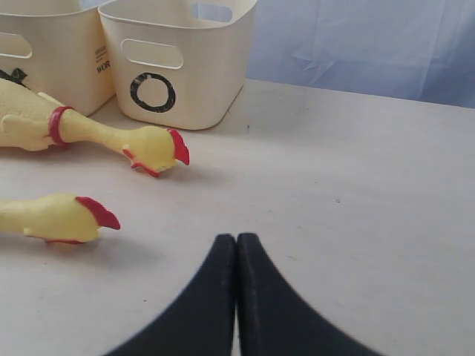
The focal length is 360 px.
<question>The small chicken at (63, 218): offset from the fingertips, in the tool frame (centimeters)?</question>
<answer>left: 13.8cm / down: 7.5cm / forward: 16.4cm</answer>
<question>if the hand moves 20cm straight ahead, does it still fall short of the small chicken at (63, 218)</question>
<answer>no</answer>
